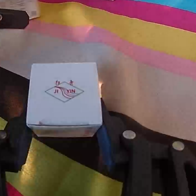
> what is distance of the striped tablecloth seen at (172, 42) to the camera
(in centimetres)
Roughly 17.3 centimetres from the viewpoint.
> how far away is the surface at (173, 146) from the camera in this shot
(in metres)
I'd estimate 0.079 metres.
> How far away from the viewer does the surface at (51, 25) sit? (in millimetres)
It's roughly 194 millimetres from the lens.
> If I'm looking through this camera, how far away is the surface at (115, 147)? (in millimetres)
80 millimetres or so.
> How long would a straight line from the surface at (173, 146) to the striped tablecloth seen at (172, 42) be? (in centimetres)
13.5 centimetres
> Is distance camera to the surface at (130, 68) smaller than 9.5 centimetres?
Nope
